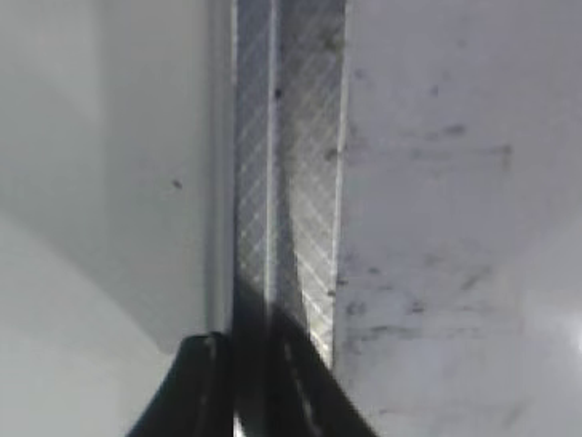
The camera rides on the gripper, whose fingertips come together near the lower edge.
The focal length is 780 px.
(1) Report fingertip-to-rail at [287, 117] range.
Solution: 5 cm.
